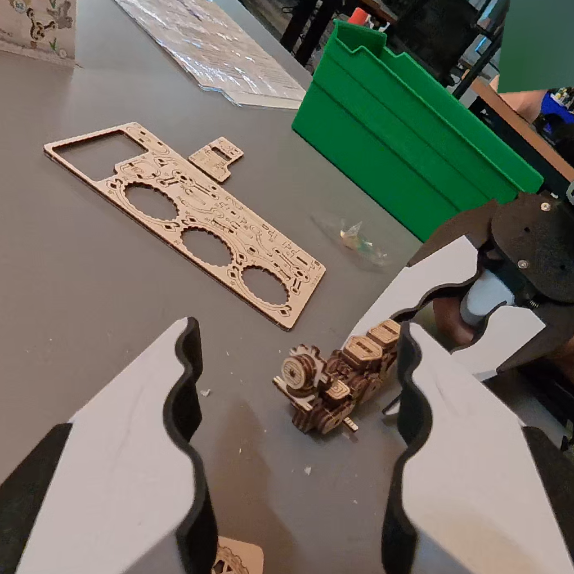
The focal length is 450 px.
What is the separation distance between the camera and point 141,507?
6.9 cm

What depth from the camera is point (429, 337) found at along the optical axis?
11.7cm

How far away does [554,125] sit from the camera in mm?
1637

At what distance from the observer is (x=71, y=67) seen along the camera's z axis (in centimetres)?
35.1

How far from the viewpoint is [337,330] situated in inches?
11.70

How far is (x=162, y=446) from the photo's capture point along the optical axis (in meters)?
0.08

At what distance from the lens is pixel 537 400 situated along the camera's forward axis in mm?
386

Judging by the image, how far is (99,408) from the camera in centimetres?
9.3
